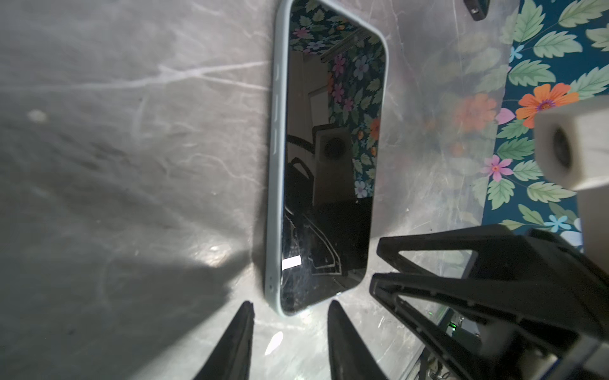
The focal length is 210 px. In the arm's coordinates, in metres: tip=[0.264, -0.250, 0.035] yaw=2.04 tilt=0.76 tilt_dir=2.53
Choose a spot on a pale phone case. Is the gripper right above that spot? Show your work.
Pale phone case: pixel (275, 132)
Where the gripper would land: (291, 315)
Gap right in the picture ≈ 0.006 m (measured in the arm's xy plane; from this camera angle, the point appears left of the landing spot)
Gap up in the picture ≈ 0.076 m
Picture right, in the arm's axes = (cos(yaw), sin(yaw)) = (cos(2.04), sin(2.04)) = (-0.452, 0.892)
Picture up, in the arm's axes = (-sin(yaw), cos(yaw)) = (-0.892, -0.452)
Move = gap right * picture right + gap up * picture up = 0.006 * (-0.452, 0.892) + 0.076 * (-0.892, -0.452) = (-0.071, -0.029) m
Goal = tip + move = (0.264, -0.250) + (-0.071, -0.029) = (0.193, -0.279) m
Distance to move = sqrt((-0.071)^2 + (-0.029)^2) = 0.077 m
Lined up (within 0.02 m)? 0.077 >= 0.02, so no
